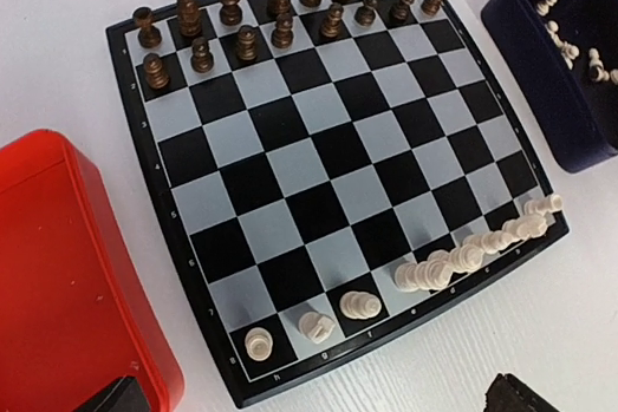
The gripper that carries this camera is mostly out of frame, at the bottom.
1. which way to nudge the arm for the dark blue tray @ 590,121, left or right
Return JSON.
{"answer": "right"}
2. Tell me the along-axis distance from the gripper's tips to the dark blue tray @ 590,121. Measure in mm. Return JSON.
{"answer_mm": 205}
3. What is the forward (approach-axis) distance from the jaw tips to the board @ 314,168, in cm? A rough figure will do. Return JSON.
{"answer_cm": 18}
